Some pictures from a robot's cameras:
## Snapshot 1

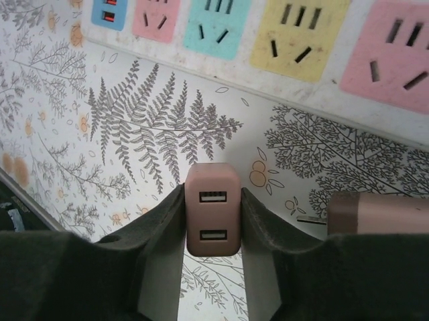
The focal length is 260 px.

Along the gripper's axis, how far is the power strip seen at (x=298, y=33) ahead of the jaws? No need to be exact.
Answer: The axial distance from the jaws to the power strip seen at (x=298, y=33) is 30 mm.
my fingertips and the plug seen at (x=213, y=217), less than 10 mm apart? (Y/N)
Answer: N
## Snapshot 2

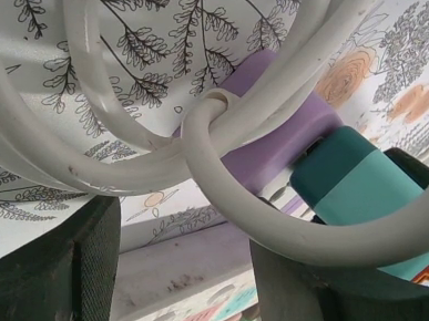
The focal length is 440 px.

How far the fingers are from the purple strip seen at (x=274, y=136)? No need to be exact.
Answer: Distance from the claw tips to the purple strip seen at (x=274, y=136) is estimated at 40 mm.
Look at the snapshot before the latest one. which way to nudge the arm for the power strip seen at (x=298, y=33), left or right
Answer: Horizontally, the power strip seen at (x=298, y=33) is offset from the gripper to the right.
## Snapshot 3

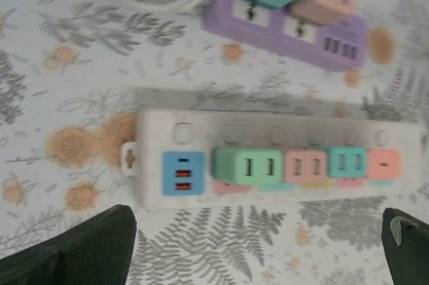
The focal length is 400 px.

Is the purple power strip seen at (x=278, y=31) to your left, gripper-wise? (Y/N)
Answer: N
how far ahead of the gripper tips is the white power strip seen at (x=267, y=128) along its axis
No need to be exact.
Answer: Projected onto the approach axis, the distance from the fingertips to the white power strip seen at (x=267, y=128) comes to 165 mm.
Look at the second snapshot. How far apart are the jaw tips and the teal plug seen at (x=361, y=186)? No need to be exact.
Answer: Measured from the fingertips, the teal plug seen at (x=361, y=186) is 57 mm away.
